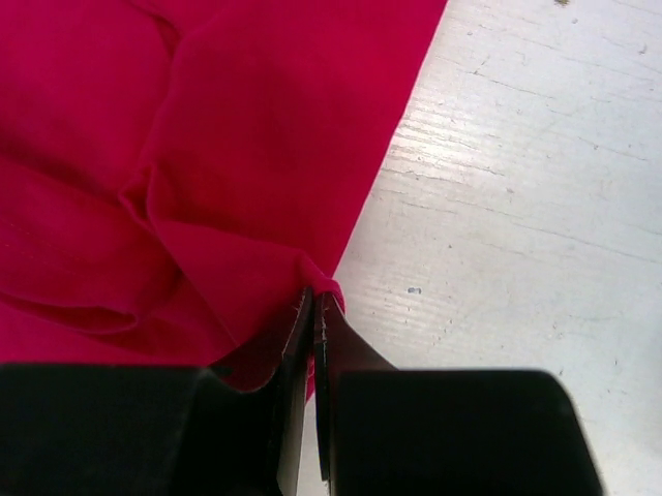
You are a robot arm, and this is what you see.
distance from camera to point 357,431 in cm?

3.0

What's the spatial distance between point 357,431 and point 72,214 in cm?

18.3

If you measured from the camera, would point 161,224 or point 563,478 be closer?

point 563,478

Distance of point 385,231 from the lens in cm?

19.1

